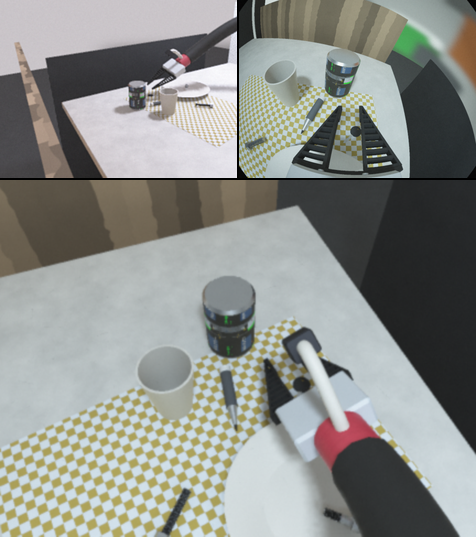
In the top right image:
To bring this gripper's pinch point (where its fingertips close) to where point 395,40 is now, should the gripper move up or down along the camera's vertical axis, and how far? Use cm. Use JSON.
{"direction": "up", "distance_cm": 34.8}

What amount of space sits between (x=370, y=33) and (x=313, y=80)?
0.44 meters

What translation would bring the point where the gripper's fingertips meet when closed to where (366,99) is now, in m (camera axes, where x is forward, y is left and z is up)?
(0.105, -0.039, 0.003)

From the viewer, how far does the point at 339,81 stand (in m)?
0.18

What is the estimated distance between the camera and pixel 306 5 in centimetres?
31.1

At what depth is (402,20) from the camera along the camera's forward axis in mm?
370

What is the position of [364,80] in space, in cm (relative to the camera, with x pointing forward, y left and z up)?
(31.7, -2.6, 3.0)

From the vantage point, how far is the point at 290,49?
312 mm

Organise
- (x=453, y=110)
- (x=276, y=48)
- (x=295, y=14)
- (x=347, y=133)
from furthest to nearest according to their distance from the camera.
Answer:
(x=295, y=14), (x=276, y=48), (x=453, y=110), (x=347, y=133)

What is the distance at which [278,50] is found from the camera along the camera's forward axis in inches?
11.14

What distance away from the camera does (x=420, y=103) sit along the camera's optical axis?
0.44m

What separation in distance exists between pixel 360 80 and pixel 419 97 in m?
0.41

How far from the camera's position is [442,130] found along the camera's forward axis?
23.0cm

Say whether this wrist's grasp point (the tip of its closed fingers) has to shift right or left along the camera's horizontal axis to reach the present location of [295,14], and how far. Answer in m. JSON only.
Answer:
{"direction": "left", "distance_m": 0.432}

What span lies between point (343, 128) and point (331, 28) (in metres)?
0.57

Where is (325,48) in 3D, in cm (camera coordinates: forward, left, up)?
(39.5, 16.6, 21.0)

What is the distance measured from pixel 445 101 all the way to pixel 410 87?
31.7 centimetres

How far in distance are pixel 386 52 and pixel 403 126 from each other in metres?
0.49

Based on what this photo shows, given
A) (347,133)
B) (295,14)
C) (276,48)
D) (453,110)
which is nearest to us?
(347,133)

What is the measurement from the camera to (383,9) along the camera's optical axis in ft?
1.13

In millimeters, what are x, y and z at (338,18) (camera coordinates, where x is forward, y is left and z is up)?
(407, 119, 429)

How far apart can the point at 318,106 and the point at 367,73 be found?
0.24 m

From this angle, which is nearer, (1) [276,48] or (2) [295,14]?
(1) [276,48]

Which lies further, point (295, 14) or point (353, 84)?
point (295, 14)

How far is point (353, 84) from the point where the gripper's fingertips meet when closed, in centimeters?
14.0

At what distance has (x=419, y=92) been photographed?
46.8 centimetres

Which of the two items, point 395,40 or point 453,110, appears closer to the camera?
point 453,110
